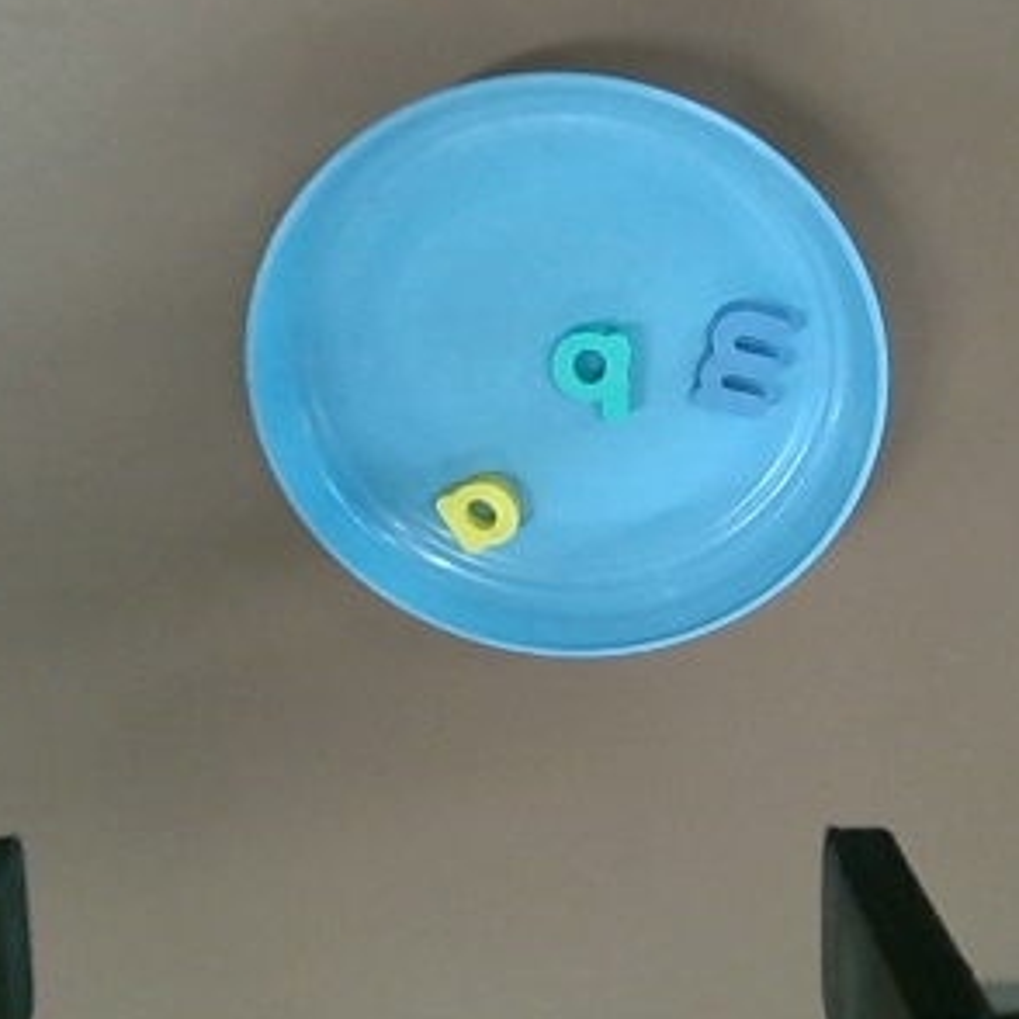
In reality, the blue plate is 7.7 inches wide.
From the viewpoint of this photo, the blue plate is 16.7 inches away.
